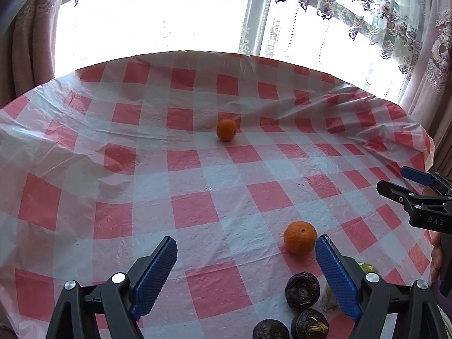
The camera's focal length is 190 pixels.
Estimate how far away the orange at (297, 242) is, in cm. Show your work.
Actual size ≈ 4.0 cm
Endpoints: (294, 254), (305, 221)
Size in the image = √((305 − 294)² + (254 − 221)²) = 35 px
Depth = focal length × actual size / size in the image = 190 × 4.0 / 35 = 21.7 cm
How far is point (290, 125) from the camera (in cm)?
49.7
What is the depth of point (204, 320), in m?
0.150
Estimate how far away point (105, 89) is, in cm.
28.1
